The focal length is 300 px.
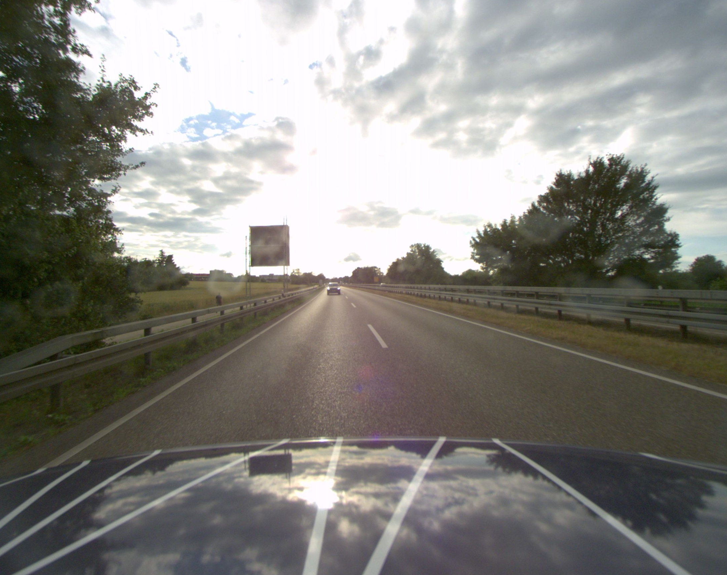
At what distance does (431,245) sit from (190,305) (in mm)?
54589

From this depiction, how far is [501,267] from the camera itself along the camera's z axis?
42497mm

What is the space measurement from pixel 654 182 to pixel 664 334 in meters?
21.2

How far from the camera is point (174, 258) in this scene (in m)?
69.2

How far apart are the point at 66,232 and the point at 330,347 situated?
20.5 ft

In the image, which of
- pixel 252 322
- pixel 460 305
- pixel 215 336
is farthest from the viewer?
pixel 460 305

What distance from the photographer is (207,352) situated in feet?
26.4

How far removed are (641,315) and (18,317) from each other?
13803 mm

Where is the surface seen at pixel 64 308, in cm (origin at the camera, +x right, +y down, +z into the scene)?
(-648, 46, 604)

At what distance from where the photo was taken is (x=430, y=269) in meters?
67.0

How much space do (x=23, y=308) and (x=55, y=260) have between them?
3.31 feet

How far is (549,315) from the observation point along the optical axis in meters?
13.6

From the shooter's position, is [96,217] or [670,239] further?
[670,239]

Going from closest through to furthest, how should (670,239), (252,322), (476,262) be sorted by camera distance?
(252,322), (670,239), (476,262)

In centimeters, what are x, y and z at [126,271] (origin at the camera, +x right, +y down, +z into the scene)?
(-682, -46, 814)

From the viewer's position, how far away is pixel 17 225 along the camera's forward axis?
4.85 meters

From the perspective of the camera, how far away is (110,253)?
7.63 meters

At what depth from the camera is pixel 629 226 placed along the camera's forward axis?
79.5ft

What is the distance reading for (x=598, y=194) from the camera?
24.5 meters

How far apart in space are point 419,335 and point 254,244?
21805mm

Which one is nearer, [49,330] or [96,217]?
[49,330]

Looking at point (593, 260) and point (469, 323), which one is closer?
point (469, 323)

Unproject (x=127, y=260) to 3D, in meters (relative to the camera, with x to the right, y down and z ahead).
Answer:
(-6.89, -0.77, 8.25)
